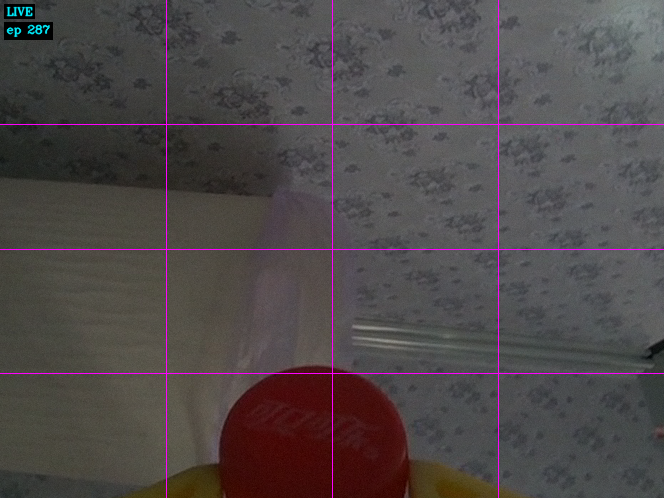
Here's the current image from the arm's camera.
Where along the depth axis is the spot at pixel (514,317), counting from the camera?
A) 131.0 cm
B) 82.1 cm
B) 82.1 cm

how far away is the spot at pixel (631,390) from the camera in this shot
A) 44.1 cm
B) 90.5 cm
B) 90.5 cm

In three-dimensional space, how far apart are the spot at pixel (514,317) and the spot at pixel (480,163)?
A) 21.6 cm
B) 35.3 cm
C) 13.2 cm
B) 35.3 cm

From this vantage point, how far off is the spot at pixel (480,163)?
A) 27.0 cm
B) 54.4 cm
B) 54.4 cm

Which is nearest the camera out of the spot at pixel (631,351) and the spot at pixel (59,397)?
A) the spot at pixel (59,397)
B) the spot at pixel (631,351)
A) the spot at pixel (59,397)

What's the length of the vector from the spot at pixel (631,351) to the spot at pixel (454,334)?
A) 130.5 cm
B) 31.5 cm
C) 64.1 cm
B) 31.5 cm

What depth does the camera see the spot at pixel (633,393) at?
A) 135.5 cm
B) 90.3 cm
B) 90.3 cm

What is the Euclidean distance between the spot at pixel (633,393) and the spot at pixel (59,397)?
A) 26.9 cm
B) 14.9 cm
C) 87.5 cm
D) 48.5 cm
C) 87.5 cm

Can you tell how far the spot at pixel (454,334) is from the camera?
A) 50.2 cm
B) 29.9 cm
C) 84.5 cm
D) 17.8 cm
C) 84.5 cm

